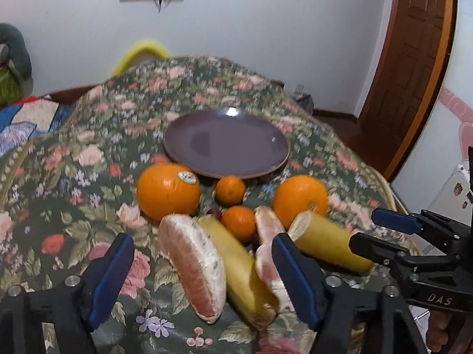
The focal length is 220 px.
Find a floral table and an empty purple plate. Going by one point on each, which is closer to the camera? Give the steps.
Floral table: pixel (23, 198), depth ~ 24.8 cm
Empty purple plate: pixel (227, 142), depth ~ 34.9 cm
Depths: 24.8 < 34.9
Answer: floral table
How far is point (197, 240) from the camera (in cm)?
16.2
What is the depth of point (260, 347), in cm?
13.1
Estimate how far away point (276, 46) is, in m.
1.413
